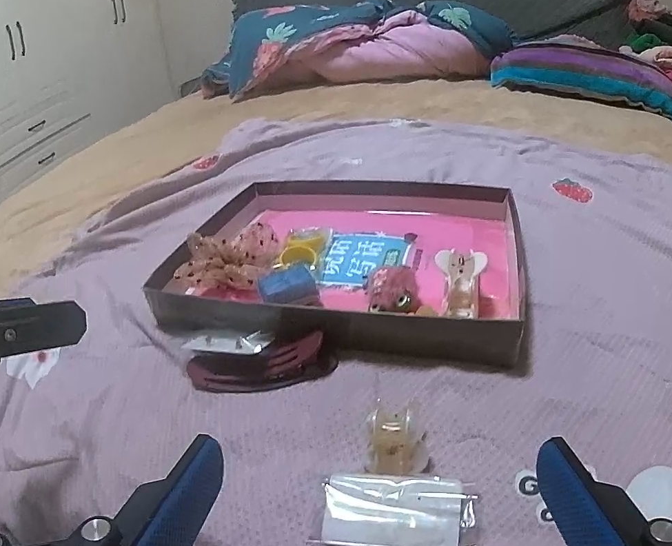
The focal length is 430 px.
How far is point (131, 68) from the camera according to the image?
2.334 meters

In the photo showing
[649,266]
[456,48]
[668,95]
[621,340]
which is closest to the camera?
[621,340]

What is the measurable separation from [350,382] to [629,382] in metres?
0.193

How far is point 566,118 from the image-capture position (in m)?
0.816

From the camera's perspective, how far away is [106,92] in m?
2.208

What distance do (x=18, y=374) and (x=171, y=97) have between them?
2.836 metres

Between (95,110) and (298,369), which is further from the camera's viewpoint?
(95,110)

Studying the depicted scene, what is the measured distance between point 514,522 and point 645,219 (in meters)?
0.407

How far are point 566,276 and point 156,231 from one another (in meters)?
0.479

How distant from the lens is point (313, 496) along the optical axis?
0.209 meters

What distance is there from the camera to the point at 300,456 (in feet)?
0.764

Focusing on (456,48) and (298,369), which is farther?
(456,48)

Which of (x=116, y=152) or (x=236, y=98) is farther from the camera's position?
(x=236, y=98)

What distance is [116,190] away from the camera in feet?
2.504

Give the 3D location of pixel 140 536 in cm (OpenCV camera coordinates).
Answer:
(-4.1, 5.0, 6.5)

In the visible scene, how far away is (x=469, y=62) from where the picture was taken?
4.051ft

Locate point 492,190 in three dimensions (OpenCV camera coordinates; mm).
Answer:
(165, -92, 427)

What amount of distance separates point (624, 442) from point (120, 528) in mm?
256

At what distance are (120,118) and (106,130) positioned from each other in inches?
5.48

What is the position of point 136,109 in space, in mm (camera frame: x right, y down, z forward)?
(-1335, -1114, 2447)

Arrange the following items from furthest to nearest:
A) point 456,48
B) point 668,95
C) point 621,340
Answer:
point 456,48 > point 668,95 > point 621,340

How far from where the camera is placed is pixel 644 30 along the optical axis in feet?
4.121

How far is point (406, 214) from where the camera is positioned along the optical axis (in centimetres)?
46.4
